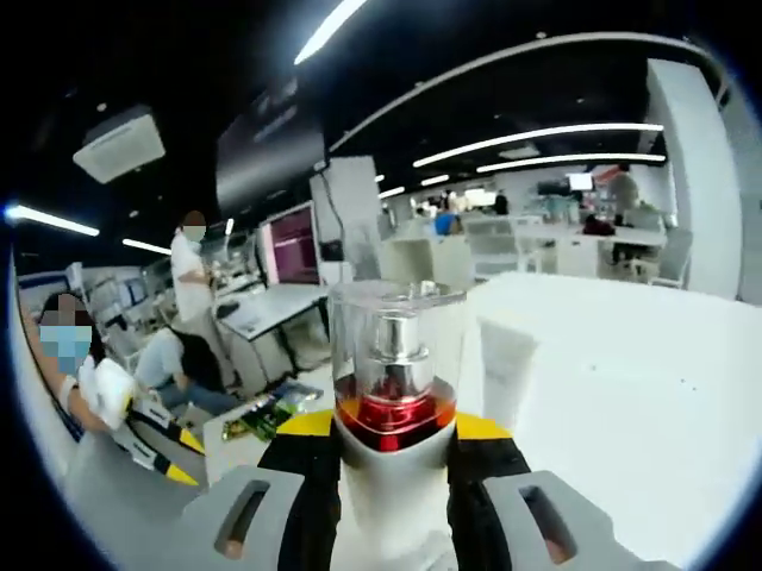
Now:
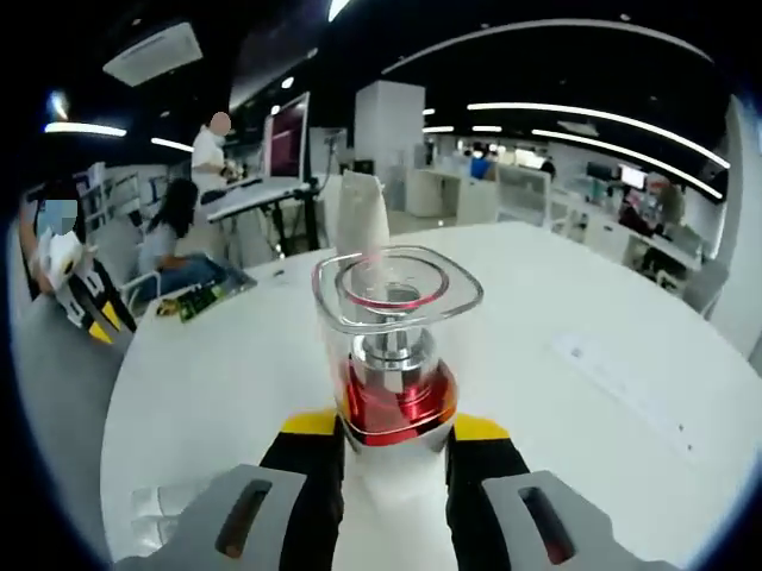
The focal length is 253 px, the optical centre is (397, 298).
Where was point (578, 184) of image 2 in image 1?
[532, 206]
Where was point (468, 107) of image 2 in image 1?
[415, 165]
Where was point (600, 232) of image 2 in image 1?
[570, 250]
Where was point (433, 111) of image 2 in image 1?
[383, 176]
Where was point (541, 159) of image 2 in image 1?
[492, 195]
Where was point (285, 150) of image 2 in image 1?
[295, 258]
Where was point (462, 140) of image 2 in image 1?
[414, 197]
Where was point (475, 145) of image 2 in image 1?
[429, 200]
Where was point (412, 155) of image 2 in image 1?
[376, 227]
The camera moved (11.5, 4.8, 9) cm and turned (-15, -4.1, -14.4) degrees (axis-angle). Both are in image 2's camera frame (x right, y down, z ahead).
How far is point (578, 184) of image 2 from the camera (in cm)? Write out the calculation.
Same point in image 1: (532, 206)
Lens distortion: too large to triangulate
Depth ≈ 340.9 cm
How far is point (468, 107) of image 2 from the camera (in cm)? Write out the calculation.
Same point in image 1: (415, 165)
Lens distortion: too large to triangulate
Depth ≈ 372.0 cm
